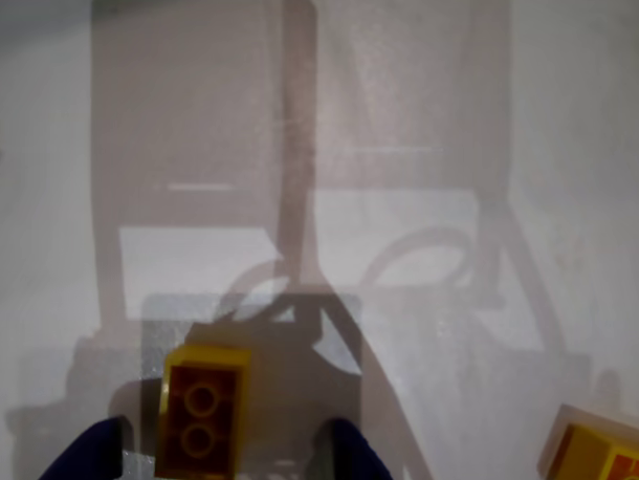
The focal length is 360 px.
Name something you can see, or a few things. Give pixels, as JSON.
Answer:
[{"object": "yellow-orange lego", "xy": [201, 423]}]

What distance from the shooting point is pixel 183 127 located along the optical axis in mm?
105

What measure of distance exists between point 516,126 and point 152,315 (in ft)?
0.395

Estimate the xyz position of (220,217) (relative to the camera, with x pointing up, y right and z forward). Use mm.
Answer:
(7, -30, 108)

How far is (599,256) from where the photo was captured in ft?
0.348

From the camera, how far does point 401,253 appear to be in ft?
0.355

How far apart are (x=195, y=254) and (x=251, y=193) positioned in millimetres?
25

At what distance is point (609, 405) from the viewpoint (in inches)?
4.37

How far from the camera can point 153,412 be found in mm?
111

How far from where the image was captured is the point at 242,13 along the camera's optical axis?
4.22 inches

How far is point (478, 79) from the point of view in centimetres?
10.5

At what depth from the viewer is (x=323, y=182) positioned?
108mm

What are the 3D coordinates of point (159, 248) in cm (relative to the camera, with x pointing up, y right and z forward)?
(-0.3, -4.8, 10.9)

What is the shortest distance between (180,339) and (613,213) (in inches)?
5.22

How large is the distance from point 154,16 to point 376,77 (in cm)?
6.8
